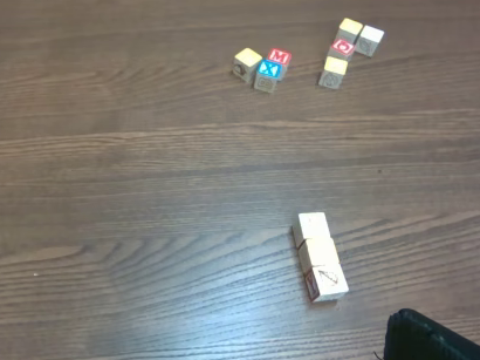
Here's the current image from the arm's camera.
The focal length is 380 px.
Question: Determine the left-right offset of the blocks near <322, 256> from the fingertips. (Unit: centimetres)
Answer: right by 14.4 cm

Question: From the tips of the fingers, how far forward along the approach axis is the blocks near <322, 256> in centimetres?
Answer: about 25.9 cm

